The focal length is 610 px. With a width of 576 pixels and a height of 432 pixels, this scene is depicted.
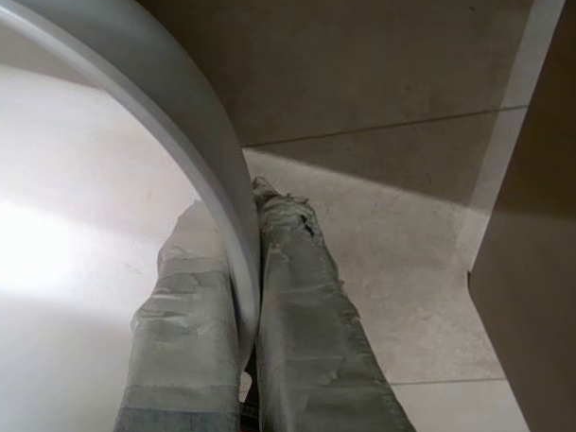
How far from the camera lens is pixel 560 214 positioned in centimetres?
52.8

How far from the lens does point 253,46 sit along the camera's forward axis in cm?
64.7

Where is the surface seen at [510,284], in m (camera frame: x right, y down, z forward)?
(0.206, 0.065, 0.607)

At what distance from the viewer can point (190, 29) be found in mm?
640

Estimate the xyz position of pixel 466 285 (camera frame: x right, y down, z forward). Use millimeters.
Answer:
(200, 80, 726)

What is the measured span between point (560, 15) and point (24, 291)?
572 millimetres

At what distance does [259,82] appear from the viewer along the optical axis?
25.96 inches

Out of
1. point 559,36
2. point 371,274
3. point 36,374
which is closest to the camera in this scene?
point 36,374

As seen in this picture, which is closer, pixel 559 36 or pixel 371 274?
pixel 559 36

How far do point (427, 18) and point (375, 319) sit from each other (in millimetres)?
335

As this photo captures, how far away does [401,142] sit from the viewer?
2.227 feet

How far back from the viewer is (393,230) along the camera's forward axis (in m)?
0.710

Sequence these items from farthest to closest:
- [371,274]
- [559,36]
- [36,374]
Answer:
1. [371,274]
2. [559,36]
3. [36,374]

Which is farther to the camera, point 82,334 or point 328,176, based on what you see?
point 328,176

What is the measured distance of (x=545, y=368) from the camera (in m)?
0.506

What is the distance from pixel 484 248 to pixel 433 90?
17.9cm

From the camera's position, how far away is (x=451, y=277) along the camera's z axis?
0.724 metres

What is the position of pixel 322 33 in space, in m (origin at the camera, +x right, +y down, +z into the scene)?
(0.032, -0.186, 0.642)

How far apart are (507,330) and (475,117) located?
0.220 m

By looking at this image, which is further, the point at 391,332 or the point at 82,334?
the point at 391,332

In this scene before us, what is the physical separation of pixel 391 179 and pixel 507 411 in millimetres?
318

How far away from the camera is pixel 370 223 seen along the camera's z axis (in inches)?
27.88

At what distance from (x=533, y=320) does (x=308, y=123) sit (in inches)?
11.56
